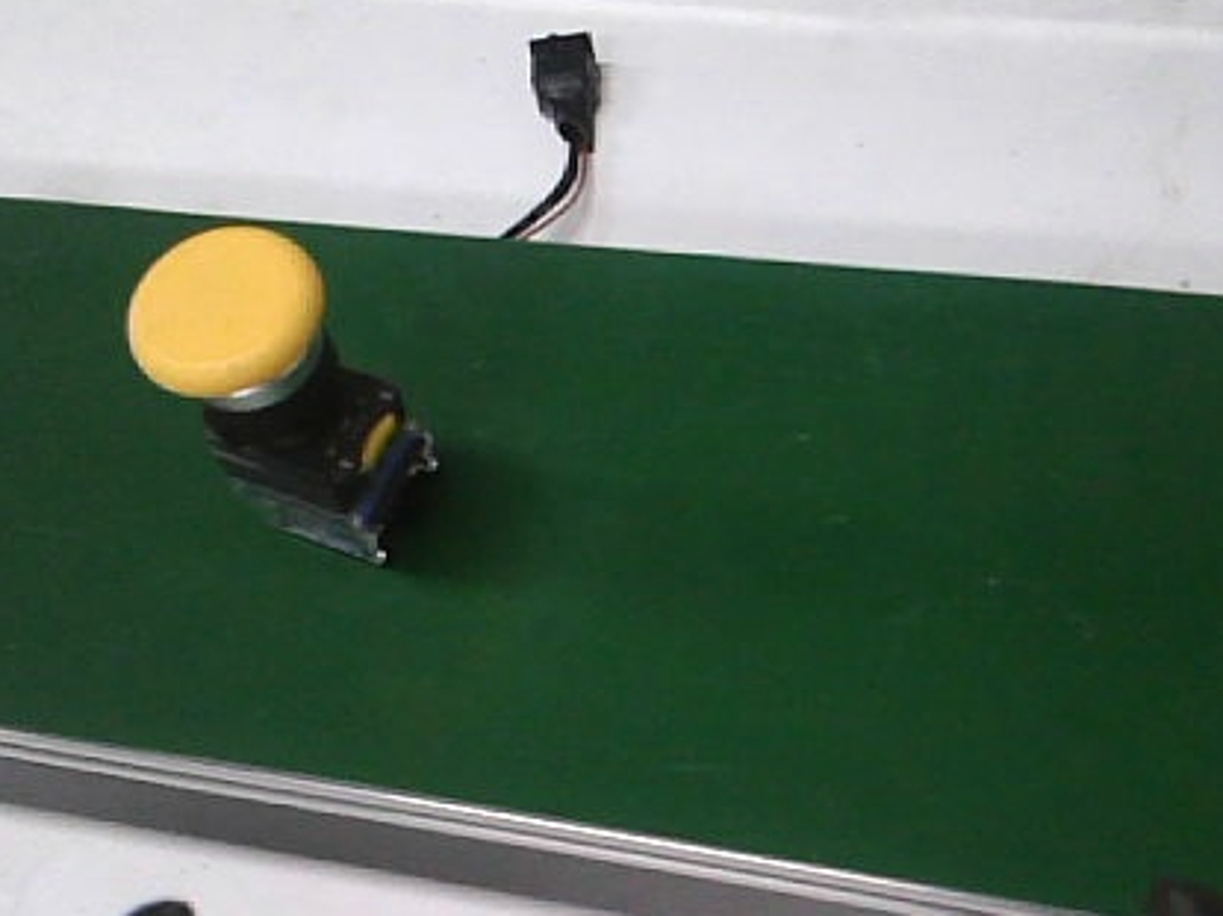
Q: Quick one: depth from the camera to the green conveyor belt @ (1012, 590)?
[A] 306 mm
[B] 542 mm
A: [A]
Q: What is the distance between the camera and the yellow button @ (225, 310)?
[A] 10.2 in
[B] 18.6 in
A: [A]
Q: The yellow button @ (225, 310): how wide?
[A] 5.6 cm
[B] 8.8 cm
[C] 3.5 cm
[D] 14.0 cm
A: [C]
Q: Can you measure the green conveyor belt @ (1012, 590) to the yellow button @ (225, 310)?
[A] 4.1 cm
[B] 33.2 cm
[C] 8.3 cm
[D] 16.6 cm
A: [D]
